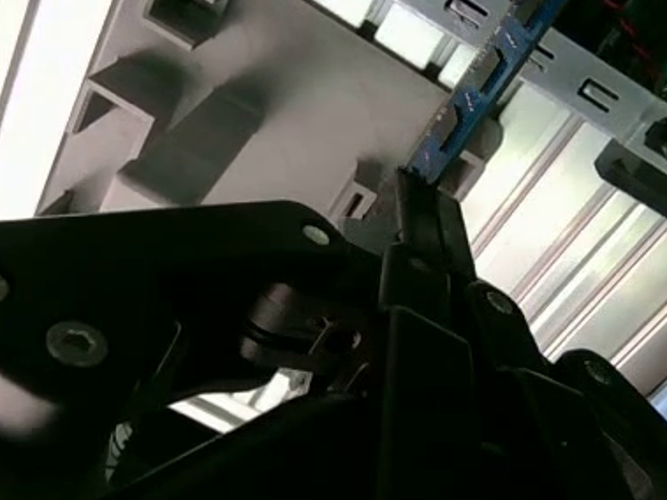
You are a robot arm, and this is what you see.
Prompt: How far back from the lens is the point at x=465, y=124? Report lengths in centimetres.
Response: About 16.2 centimetres

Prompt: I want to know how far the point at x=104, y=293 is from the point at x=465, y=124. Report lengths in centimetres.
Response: About 10.4 centimetres

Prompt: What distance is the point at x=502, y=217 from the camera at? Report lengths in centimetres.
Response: About 39.7 centimetres

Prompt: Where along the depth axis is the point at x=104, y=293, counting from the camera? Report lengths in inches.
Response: About 3.3 inches

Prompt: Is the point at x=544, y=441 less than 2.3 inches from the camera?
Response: Nope

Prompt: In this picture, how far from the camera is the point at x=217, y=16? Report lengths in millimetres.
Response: About 355 millimetres

